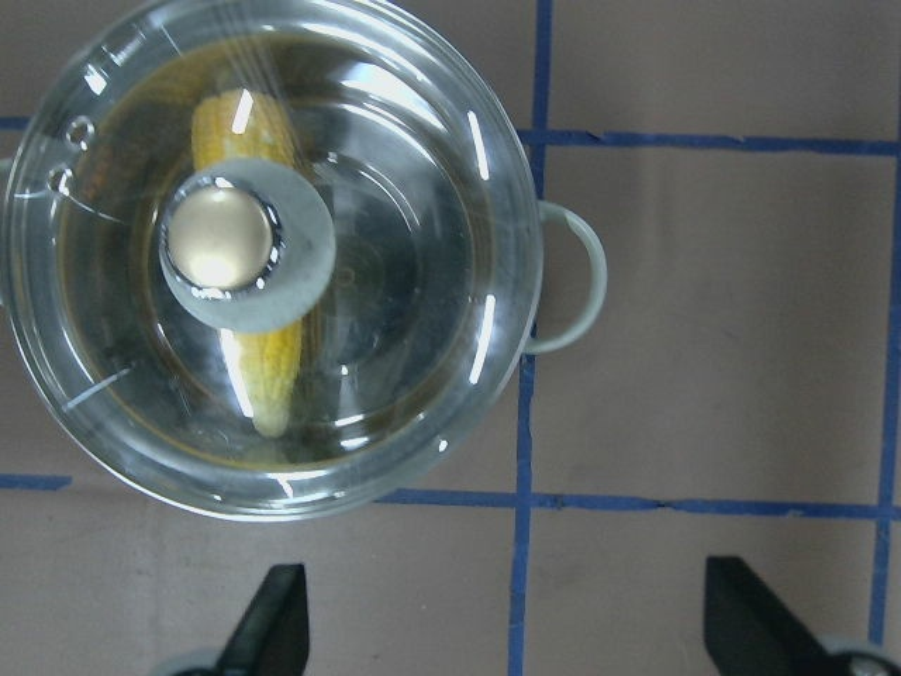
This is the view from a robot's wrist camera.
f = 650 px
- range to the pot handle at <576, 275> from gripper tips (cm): 28.7
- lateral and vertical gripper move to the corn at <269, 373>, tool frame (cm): left by 10.3 / up by 2.2
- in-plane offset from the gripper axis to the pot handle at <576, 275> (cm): right by 6.6 / up by 6.9
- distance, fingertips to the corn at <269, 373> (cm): 19.8
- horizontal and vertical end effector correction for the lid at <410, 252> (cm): left by 3.8 / up by 8.2
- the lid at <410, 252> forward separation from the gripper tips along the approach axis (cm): 23.2
